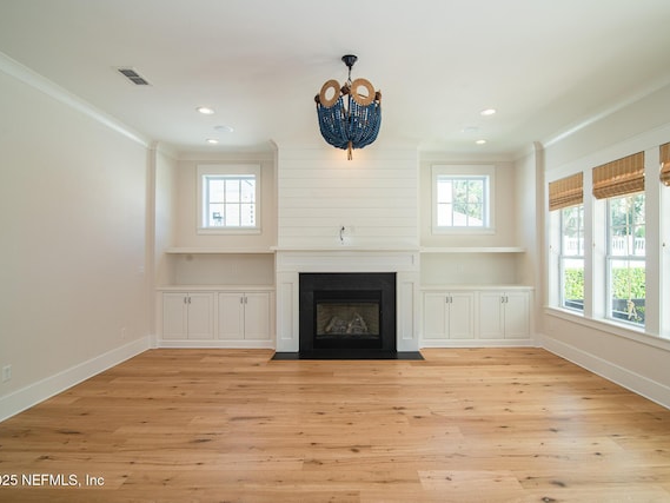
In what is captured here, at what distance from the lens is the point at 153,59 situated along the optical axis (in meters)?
2.85

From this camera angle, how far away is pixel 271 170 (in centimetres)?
552

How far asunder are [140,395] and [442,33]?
12.8 feet

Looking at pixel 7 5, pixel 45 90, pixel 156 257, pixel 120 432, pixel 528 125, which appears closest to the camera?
pixel 7 5

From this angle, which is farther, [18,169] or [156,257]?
[156,257]

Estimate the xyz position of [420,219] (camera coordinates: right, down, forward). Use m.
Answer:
(1.33, -0.49, 5.44)

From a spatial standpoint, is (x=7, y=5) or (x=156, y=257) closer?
(x=7, y=5)

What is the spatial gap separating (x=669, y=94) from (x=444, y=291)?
304 cm

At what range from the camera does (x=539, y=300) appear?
4.81 m

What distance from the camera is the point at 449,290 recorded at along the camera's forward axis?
4.90 meters

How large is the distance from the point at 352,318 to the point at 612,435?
3.06 m

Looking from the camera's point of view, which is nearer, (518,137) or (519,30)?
(519,30)

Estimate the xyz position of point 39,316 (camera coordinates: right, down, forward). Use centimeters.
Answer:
(-257, 57, 326)

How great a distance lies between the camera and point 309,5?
2.18 meters

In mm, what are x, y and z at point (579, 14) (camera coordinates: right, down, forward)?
(1541, -1486, 2187)

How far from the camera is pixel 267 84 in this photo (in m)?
3.22

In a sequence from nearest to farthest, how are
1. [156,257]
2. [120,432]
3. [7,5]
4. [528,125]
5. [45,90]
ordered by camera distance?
[7,5], [120,432], [45,90], [528,125], [156,257]

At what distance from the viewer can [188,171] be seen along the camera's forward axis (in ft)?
18.4

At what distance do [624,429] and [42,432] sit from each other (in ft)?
14.0

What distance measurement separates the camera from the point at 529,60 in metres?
2.74

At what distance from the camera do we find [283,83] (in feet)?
10.4

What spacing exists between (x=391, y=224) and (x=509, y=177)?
7.08 ft

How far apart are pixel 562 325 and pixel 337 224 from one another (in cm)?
313
